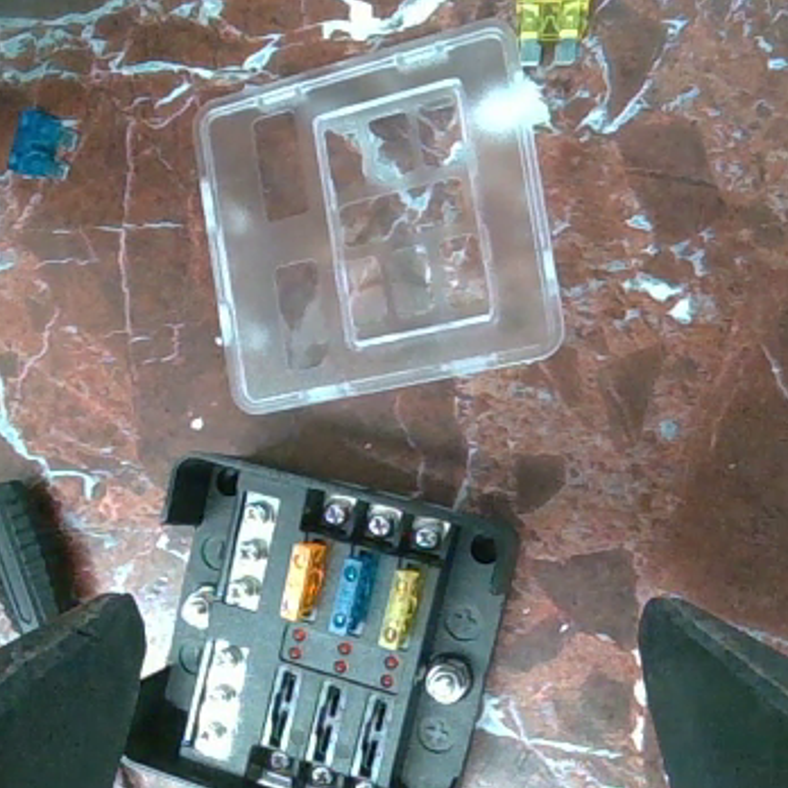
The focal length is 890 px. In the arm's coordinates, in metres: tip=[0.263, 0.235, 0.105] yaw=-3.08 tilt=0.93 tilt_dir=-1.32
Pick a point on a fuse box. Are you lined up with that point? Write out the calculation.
Fuse box: pixel (322, 705)
Going straight down, the gripper lands at: (449, 584)
Error right in the image ≈ -0.032 m
Error up in the image ≈ -0.030 m
Image right, in the arm's axes = (cos(yaw), sin(yaw)) = (cos(-3.08), sin(-3.08)) = (-0.998, -0.062)
Image up, in the arm's axes = (-sin(yaw), cos(yaw)) = (0.062, -0.998)
Move = error right · image right + error up · image up = -0.032 · (-0.998, -0.062) + (-0.030) · (0.062, -0.998) = (0.030, 0.032) m
Target = tip + move = (0.263, 0.235) + (0.030, 0.032) = (0.293, 0.267) m
Length of the move = √(0.030² + 0.032²) = 0.044 m
Lined up (within 0.02 m)? 0.044 ≥ 0.02, so no
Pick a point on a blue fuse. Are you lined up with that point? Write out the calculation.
Blue fuse: pixel (356, 576)
Going straight down, the gripper lands at: (449, 584)
Error right in the image ≈ -0.020 m
Error up in the image ≈ 0.003 m
Image right, in the arm's axes = (cos(yaw), sin(yaw)) = (cos(-3.08), sin(-3.08)) = (-0.998, -0.062)
Image up, in the arm's axes = (-sin(yaw), cos(yaw)) = (0.062, -0.998)
Move = error right · image right + error up · image up = -0.020 · (-0.998, -0.062) + 0.003 · (0.062, -0.998) = (0.020, -0.002) m
Target = tip + move = (0.263, 0.235) + (0.020, -0.002) = (0.283, 0.233) m
Length of the move = √(0.020² + (-0.002)²) = 0.02010 m
Lined up (within 0.02 m)? 0.02010 ≥ 0.02, so no
